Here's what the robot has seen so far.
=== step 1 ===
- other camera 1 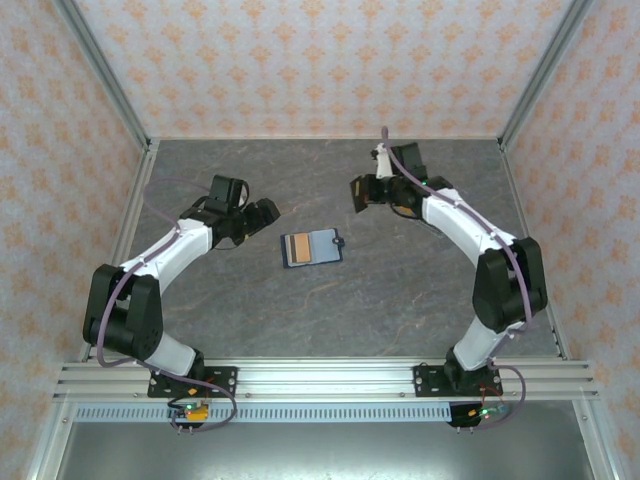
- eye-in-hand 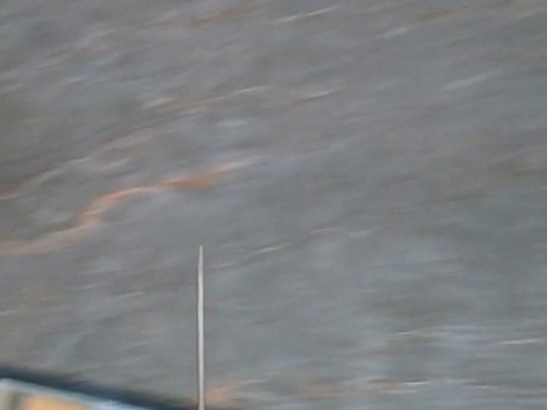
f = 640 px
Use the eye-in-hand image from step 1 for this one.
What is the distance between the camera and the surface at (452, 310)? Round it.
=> Roughly 0.24 metres from the viewpoint.
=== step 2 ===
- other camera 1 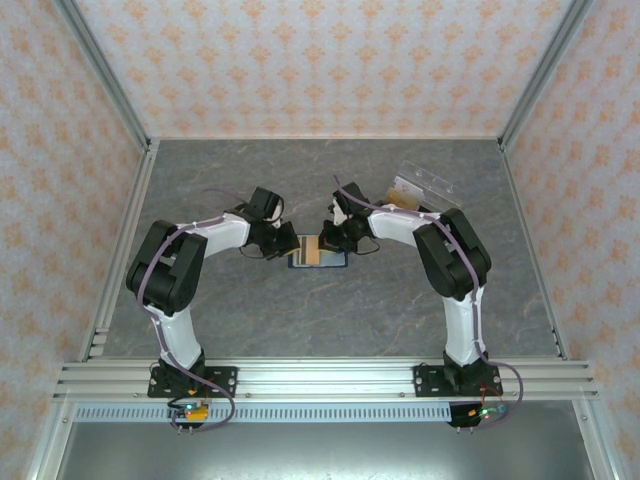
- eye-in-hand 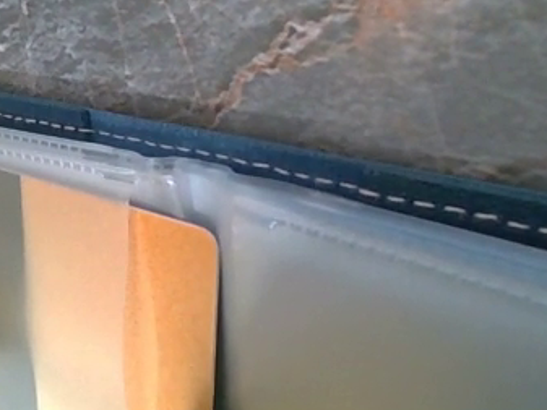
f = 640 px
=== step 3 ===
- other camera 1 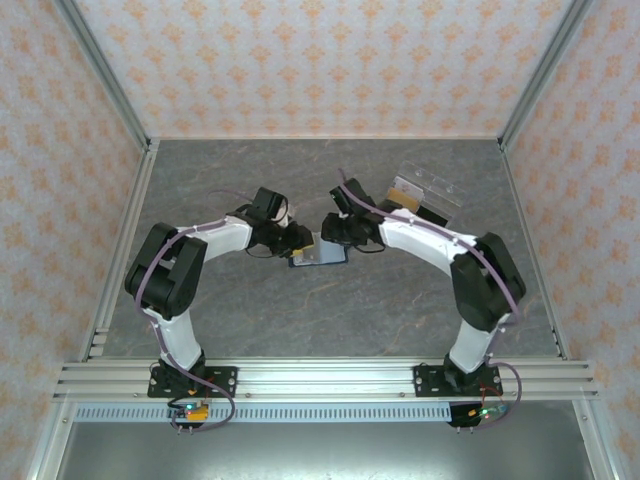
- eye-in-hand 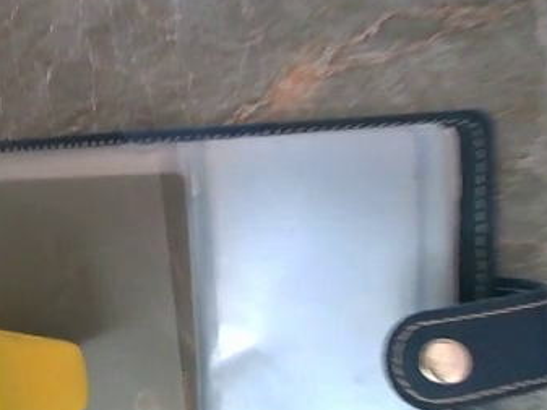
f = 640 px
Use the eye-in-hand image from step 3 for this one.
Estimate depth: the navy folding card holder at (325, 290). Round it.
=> It's roughly 0.16 metres from the lens.
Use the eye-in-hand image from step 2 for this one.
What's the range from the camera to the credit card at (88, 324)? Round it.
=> It's roughly 0.10 metres from the lens.
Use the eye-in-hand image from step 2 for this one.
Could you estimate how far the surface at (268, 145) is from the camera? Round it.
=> Close to 0.08 metres.
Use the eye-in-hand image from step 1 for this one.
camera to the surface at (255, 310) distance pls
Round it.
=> Estimated at 0.27 metres.
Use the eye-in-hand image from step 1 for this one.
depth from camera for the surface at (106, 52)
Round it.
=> The depth is 0.34 metres.
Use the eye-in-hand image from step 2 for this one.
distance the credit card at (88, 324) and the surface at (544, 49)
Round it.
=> That's roughly 0.07 metres.
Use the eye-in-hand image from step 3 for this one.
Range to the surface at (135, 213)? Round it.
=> Roughly 0.18 metres.
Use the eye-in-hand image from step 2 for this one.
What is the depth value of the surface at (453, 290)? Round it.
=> About 0.07 metres.
